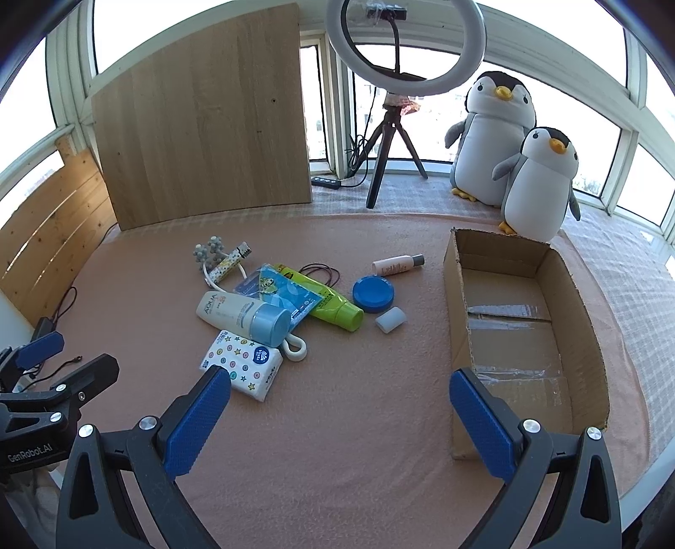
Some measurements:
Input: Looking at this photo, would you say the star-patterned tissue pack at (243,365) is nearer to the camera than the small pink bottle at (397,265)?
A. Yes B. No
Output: A
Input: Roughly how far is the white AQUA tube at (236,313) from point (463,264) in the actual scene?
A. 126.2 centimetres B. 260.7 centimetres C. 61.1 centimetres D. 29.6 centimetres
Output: D
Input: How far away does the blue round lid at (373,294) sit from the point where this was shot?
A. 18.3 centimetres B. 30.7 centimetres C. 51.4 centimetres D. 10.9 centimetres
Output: B
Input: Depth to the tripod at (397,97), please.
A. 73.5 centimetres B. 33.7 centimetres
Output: B
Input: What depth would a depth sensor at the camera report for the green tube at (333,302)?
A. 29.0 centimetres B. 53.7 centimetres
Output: A
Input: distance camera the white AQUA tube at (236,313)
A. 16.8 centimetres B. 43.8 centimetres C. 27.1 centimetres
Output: C
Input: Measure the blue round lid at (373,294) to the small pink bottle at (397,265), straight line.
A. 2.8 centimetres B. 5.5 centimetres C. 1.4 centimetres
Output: B
